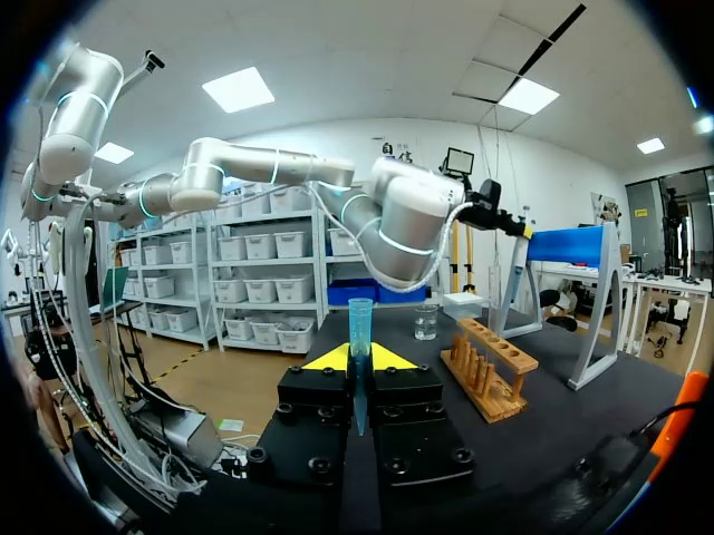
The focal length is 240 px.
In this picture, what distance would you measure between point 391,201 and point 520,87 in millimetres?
2582

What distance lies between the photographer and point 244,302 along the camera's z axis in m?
2.084

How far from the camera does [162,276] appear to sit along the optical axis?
2471mm

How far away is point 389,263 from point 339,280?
2133 mm

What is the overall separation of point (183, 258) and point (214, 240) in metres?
0.456

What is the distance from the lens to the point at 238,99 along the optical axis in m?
1.746

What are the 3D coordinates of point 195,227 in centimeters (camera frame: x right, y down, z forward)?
(-175.5, -34.2, 202.7)

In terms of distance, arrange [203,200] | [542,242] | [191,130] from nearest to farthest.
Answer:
1. [542,242]
2. [203,200]
3. [191,130]

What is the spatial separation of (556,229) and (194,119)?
5034 millimetres

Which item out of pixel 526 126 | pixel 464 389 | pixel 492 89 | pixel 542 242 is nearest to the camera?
pixel 464 389

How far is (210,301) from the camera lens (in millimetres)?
2341

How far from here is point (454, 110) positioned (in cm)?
225.9

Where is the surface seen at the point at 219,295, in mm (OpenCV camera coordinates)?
(-1436, 360, 2045)

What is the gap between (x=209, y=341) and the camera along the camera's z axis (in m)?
2.275

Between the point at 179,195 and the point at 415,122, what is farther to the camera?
the point at 415,122

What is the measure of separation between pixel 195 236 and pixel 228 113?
4.811 ft

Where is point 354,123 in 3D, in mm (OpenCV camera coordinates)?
(-92, -1677, 2534)

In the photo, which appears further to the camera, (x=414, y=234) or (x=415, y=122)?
(x=415, y=122)

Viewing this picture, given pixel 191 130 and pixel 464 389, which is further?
pixel 191 130

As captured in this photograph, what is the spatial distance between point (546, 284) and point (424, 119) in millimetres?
2700

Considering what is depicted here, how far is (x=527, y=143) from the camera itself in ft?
8.288

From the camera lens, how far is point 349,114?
242.8 cm

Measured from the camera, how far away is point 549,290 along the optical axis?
1.540 meters
